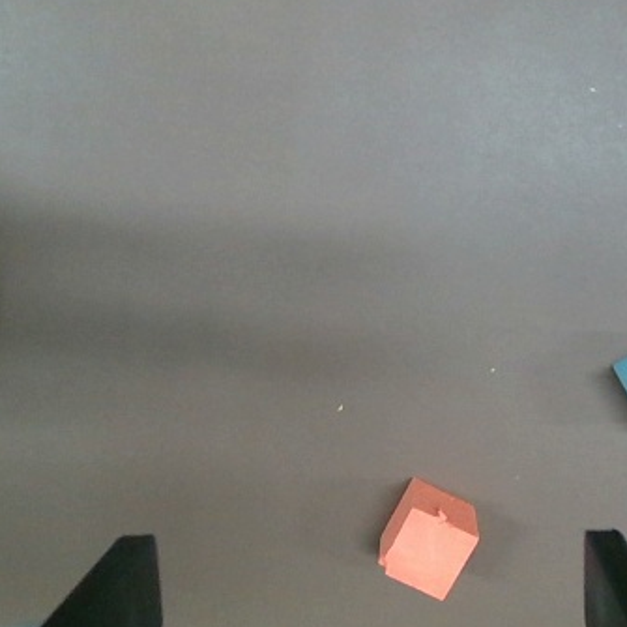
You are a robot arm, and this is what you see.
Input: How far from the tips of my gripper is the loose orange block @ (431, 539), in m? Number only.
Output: 0.428
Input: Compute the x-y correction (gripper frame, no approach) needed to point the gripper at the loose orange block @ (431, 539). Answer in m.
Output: right: 0.022 / down: 0.191
